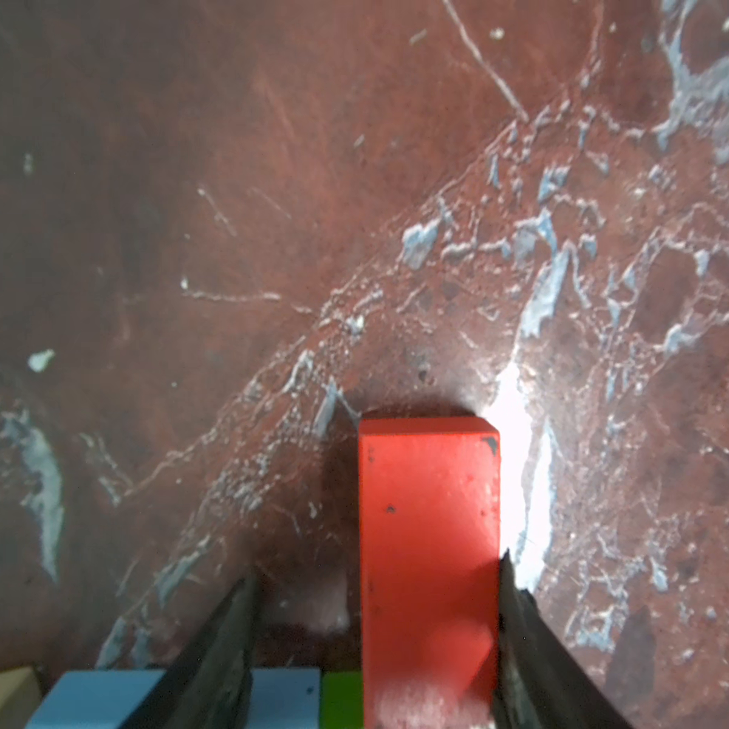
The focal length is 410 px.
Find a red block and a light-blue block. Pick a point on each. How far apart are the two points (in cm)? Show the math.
Red block: at (427, 459), depth ≈ 7.9 cm
Light-blue block: at (90, 700), depth ≈ 8.9 cm
Offset across the image ≈ 8.9 cm
Depth offset = 8.9 - 7.9 = 1.0 cm
Straight-line distance = sqrt(offset across the image^2 + depth offset^2) = sqrt(8.9^2 + 1.0^2) = 9.0 cm
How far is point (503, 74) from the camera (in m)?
0.090
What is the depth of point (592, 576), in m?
0.108
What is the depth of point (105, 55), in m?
0.082
